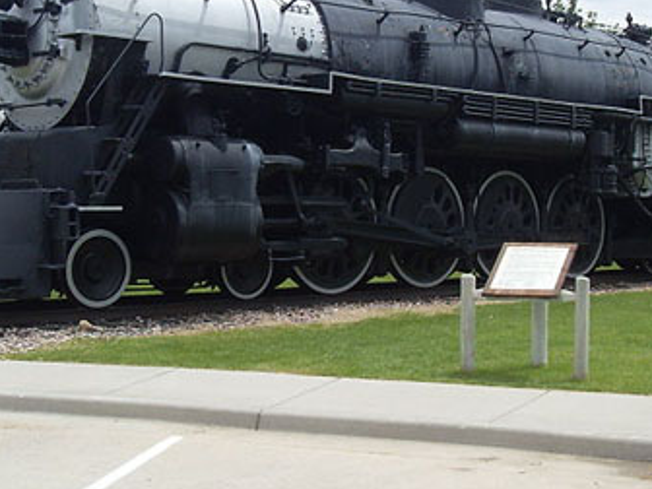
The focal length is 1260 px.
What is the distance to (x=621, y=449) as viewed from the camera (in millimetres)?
7079

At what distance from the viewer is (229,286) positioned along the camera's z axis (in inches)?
600

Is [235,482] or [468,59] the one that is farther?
[468,59]

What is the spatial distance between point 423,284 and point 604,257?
14.7 ft

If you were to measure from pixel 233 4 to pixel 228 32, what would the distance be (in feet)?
1.24

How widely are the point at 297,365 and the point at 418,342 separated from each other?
1.72 metres

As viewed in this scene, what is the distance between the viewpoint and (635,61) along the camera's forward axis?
20.3 m

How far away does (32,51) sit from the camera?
14.3 m

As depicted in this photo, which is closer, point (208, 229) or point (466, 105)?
point (208, 229)

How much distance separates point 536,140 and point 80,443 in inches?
446

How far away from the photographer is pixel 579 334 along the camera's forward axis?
364 inches

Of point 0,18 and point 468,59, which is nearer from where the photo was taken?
point 0,18

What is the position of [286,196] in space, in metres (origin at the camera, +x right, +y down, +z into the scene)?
(-0.48, -0.58, 15.34)

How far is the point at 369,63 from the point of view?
15926 mm

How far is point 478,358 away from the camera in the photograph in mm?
10547

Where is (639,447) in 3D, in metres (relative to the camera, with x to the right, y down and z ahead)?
(1.77, 1.15, 7.04)

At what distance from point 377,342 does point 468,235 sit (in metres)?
5.93

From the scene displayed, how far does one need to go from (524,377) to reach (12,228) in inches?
237

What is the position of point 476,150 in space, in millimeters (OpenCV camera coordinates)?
(2056, -1286, 17068)

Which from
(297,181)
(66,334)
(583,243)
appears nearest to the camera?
(66,334)

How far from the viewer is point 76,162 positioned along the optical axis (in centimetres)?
1374

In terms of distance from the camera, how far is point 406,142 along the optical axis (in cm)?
1695

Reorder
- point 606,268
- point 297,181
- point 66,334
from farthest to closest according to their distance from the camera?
1. point 606,268
2. point 297,181
3. point 66,334
